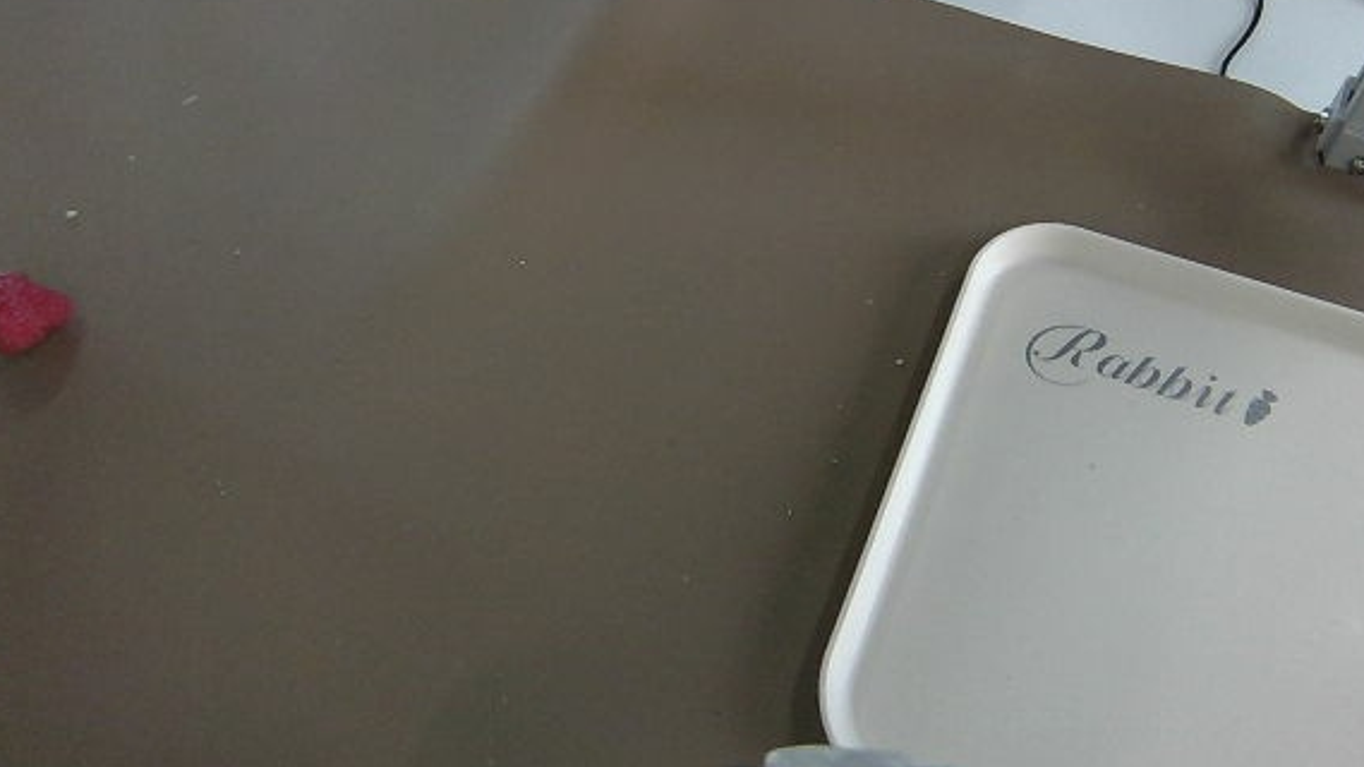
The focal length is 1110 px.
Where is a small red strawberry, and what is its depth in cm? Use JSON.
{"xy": [15, 310], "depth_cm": 41.9}
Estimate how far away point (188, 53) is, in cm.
52.5
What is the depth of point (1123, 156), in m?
0.465
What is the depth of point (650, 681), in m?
0.353
